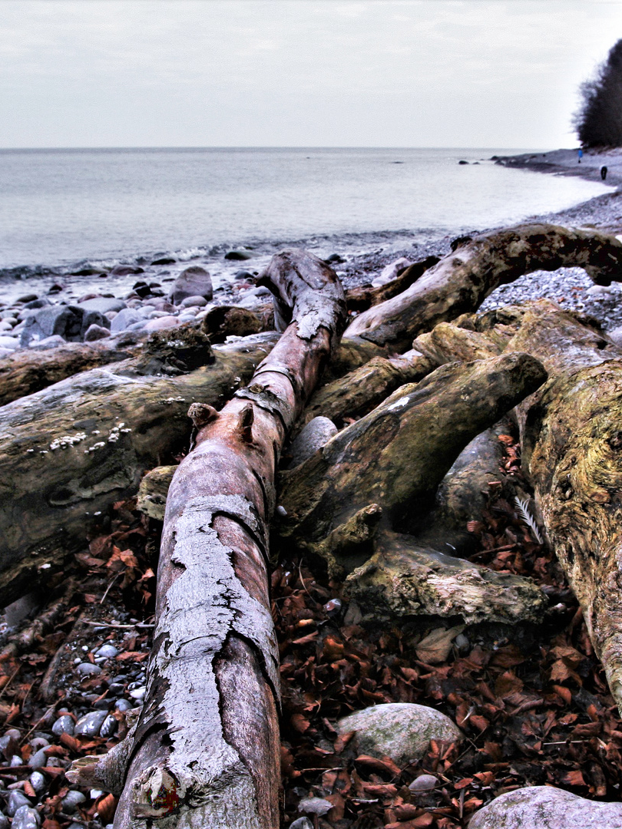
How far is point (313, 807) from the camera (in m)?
1.96
